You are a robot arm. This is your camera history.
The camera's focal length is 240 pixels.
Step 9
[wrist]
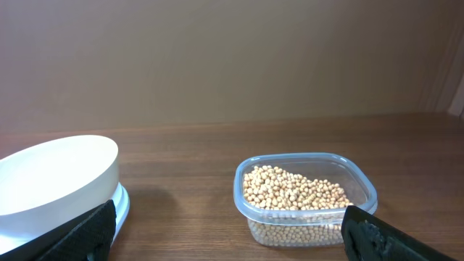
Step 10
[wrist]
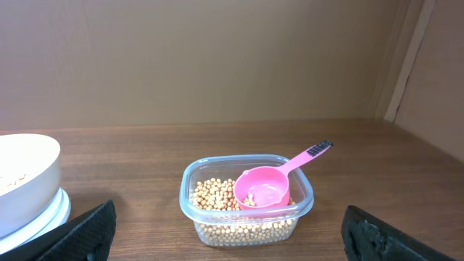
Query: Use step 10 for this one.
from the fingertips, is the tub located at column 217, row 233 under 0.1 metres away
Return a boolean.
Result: false
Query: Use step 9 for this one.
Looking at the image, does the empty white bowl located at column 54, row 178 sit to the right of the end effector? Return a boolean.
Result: false
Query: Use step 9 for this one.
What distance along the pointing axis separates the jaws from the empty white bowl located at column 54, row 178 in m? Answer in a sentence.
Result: Along the tool axis, the empty white bowl located at column 54, row 178 sits beyond the tool tip by 0.22 metres.
